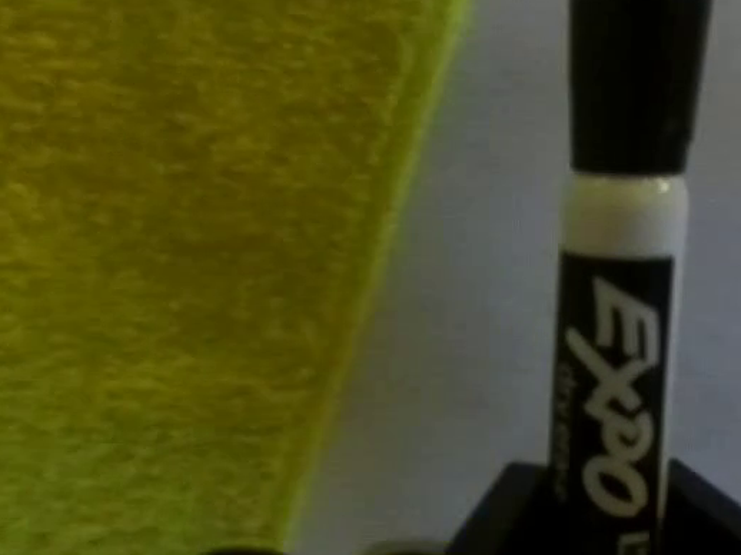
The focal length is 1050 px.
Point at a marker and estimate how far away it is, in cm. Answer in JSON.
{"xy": [635, 20], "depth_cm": 12.1}
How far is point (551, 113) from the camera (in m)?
0.17
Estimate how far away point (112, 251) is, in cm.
17.7
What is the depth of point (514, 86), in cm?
17.2
